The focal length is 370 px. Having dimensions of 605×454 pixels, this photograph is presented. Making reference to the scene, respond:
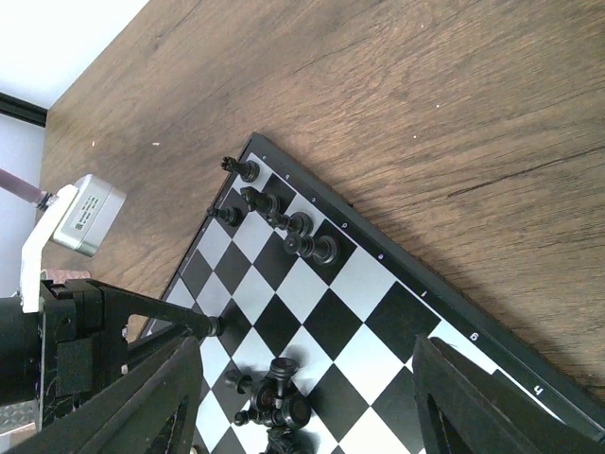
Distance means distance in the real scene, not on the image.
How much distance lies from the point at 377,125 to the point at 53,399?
23.8 cm

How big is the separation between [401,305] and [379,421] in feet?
0.207

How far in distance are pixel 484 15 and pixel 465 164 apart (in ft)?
0.298

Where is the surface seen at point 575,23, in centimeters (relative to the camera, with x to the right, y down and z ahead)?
(14.0, -10.4, 18.7)

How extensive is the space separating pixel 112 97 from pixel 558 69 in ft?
1.788

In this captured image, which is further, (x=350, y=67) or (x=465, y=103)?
(x=350, y=67)

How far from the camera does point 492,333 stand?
6.78 inches

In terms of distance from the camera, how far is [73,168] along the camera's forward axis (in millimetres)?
581

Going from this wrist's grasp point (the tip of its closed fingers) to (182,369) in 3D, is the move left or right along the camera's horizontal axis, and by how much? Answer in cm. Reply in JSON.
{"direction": "left", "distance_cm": 3.0}

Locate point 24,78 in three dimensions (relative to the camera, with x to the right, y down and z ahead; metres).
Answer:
(-0.505, -0.272, 0.666)

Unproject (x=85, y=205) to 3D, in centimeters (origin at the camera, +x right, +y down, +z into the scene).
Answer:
(-11.7, -1.2, 19.9)

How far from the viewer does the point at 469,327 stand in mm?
178

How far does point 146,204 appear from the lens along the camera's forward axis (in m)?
0.420

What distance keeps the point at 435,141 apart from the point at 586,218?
0.287ft

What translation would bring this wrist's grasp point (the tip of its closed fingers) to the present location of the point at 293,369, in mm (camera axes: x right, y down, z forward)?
(-6, 54, 132)

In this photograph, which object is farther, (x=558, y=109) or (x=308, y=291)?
(x=308, y=291)

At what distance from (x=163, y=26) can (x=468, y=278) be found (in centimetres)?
47.9

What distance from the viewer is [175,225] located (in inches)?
14.83

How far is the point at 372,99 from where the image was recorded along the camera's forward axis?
0.254 metres

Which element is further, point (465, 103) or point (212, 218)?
point (212, 218)

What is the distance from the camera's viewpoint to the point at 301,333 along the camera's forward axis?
0.781ft

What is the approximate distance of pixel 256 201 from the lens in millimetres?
255

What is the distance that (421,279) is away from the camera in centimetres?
19.7

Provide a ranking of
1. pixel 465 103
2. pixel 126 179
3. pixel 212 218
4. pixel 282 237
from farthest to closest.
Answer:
pixel 126 179
pixel 212 218
pixel 282 237
pixel 465 103

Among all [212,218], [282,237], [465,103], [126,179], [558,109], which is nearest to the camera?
[558,109]

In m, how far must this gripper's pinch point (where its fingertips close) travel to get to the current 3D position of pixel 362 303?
0.125

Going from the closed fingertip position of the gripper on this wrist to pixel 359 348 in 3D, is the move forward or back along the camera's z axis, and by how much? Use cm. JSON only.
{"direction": "forward", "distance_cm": 11.6}
